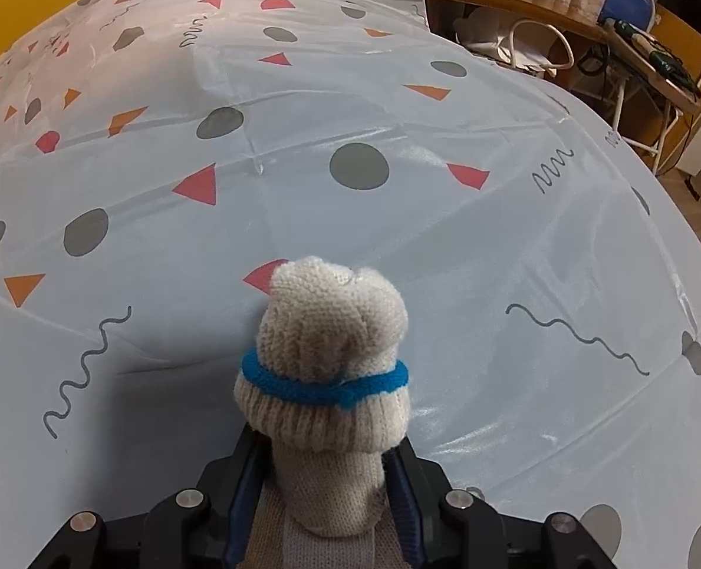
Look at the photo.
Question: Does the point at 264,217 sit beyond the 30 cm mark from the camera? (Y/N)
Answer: N

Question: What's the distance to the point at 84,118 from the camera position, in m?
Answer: around 0.207 m

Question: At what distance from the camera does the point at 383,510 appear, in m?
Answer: around 0.091 m

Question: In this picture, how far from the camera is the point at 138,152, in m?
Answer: around 0.188 m

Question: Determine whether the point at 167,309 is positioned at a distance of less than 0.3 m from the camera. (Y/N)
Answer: Y

